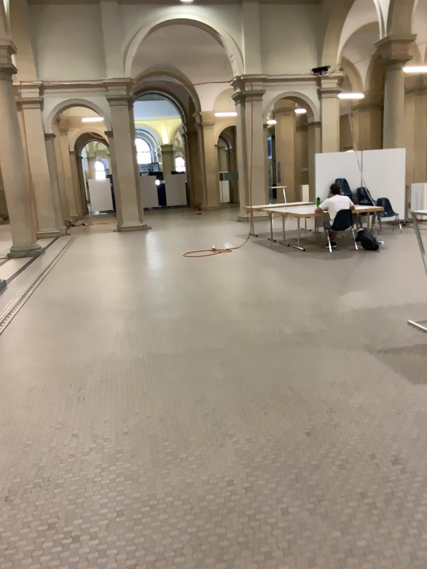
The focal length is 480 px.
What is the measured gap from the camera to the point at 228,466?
257cm

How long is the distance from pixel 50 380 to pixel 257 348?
5.79 feet

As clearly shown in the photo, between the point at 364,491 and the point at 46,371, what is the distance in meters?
2.80

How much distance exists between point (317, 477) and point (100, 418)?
1.48m

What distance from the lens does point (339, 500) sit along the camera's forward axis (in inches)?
88.3

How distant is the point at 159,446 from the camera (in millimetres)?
2805

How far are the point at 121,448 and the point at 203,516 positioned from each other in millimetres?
781

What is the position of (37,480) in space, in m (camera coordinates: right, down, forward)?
(-0.94, 1.05, 2.56)

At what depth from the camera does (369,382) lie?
11.3 ft

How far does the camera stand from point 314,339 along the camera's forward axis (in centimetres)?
440

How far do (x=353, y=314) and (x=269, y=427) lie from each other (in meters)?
2.40

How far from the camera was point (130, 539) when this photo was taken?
6.87ft

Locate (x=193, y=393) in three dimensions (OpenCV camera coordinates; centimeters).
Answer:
(-14, 79, 345)

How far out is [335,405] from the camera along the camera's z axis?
3.15 metres

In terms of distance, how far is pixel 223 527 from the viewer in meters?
2.13

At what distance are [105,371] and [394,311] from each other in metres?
2.95

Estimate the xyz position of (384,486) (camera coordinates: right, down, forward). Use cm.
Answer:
(83, 97, 231)

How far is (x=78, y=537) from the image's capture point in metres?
2.13
